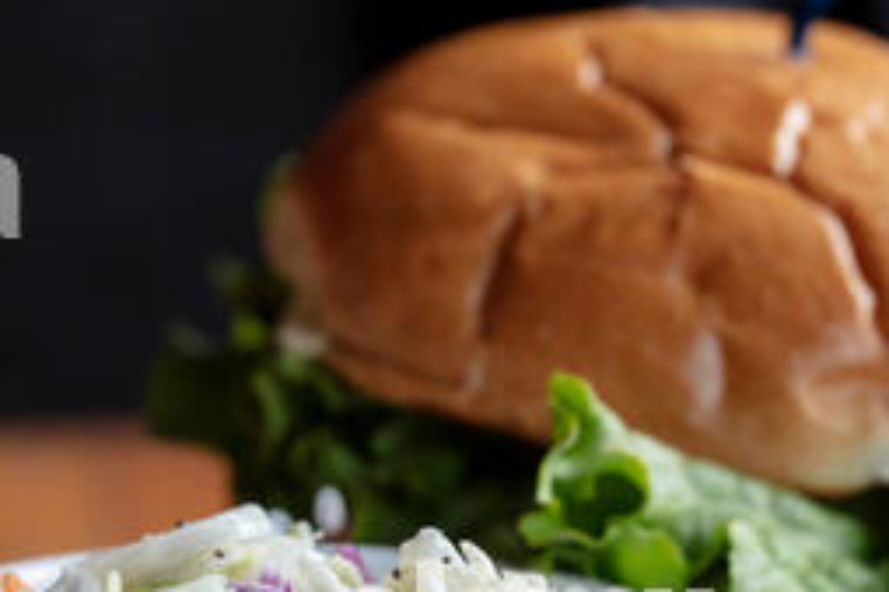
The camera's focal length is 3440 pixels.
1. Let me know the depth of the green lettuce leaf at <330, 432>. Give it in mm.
Looks like 517 millimeters.
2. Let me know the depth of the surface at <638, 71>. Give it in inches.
Looks like 20.8 inches.
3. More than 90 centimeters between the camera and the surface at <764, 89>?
No
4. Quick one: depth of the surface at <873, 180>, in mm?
Approximately 495 millimeters.
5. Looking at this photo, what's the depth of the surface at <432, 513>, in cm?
It's roughly 50.2 centimeters from the lens.
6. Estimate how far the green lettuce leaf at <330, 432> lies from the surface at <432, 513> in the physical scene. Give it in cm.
approx 2.5 centimeters
